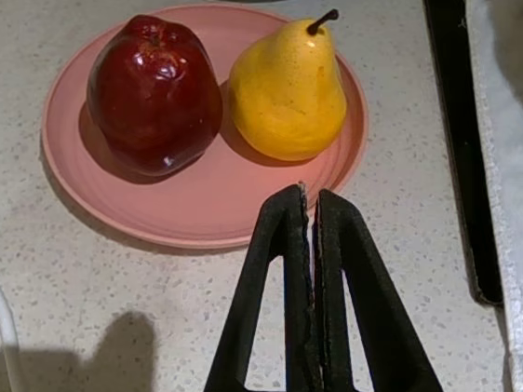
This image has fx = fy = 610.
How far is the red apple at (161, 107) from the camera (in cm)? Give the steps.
True span ≈ 7.4 cm
Opposite edges: (117, 33), (194, 160)
Span in pixels = √((194 - 117)² + (160 - 33)²) = 149 px
Distance = focal length × true span / span in pixels = 610 × 7.4 / 149 = 30.3 cm
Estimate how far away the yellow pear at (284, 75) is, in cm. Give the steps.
True span ≈ 7.2 cm
Opposite edges: (280, 28), (293, 160)
Span in pixels = √((293 - 280)² + (160 - 28)²) = 133 px
Distance = focal length × true span / span in pixels = 610 × 7.2 / 133 = 33.0 cm
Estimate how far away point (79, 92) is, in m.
0.358
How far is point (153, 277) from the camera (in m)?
0.314
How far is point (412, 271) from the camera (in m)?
0.321
